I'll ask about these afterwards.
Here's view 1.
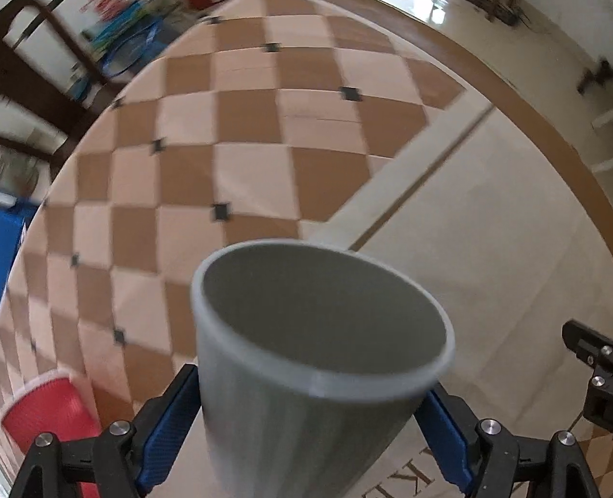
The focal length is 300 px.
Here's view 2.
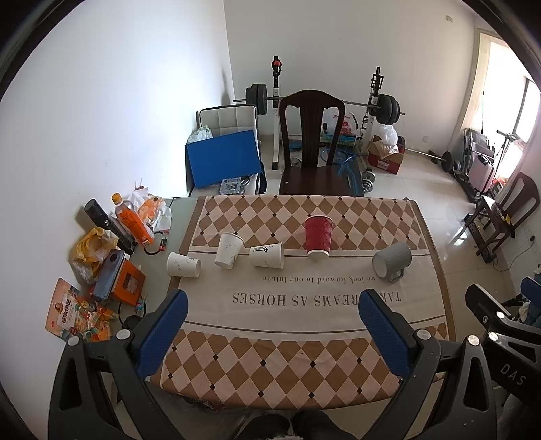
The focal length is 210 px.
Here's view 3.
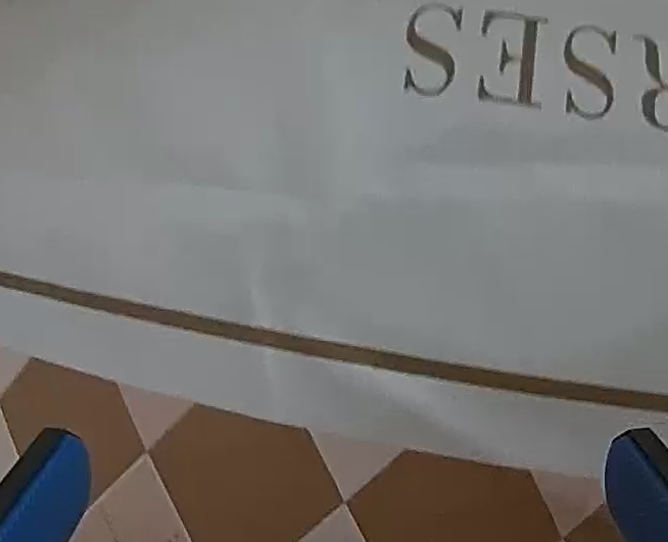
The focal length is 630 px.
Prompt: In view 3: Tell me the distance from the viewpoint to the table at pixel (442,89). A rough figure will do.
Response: The camera is 17 cm from the table at pixel (442,89).

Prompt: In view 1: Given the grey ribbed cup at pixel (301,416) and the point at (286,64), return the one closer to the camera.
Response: The nearer one is the grey ribbed cup at pixel (301,416).

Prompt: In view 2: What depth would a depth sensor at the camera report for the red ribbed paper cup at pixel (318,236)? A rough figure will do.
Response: It's roughly 57 cm from the lens.

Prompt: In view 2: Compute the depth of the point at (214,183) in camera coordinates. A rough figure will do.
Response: Looks like 125 cm.

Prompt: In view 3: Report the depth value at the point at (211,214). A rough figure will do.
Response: It's roughly 18 cm from the lens.

